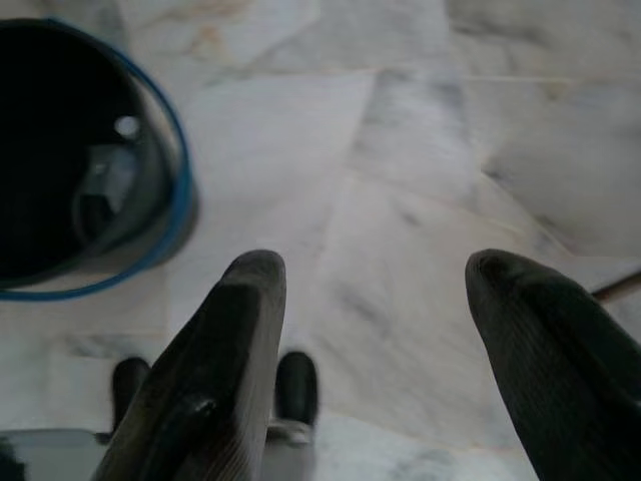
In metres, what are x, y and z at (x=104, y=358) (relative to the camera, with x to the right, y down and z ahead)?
(-0.348, 0.206, 0.652)

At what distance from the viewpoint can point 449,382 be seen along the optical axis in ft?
2.123

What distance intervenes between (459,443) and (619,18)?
0.920 meters

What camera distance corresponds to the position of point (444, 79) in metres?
0.692

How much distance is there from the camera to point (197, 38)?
0.689m

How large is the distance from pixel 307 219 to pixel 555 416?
0.604 meters

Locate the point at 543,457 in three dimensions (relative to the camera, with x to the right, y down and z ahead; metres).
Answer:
(0.038, 0.038, 0.068)

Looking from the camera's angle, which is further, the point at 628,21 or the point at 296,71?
the point at 628,21

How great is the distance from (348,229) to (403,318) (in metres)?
0.169

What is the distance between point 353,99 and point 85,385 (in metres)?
0.644

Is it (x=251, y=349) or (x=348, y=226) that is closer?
(x=251, y=349)

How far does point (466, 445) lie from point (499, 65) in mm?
661

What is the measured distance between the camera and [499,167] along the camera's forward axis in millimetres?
693

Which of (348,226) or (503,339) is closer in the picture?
(503,339)

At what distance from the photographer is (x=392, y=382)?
644 millimetres

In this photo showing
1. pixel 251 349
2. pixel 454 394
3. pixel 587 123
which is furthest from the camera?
pixel 587 123

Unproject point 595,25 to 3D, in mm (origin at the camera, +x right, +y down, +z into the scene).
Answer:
(584, -433, 844)

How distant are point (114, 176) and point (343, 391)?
49.8cm

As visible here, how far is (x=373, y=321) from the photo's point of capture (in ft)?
2.132

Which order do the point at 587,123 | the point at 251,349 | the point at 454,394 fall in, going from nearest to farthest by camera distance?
the point at 251,349
the point at 454,394
the point at 587,123

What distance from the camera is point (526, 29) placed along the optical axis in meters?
0.780

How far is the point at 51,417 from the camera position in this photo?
2.126 ft

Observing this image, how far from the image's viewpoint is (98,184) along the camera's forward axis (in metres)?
0.636
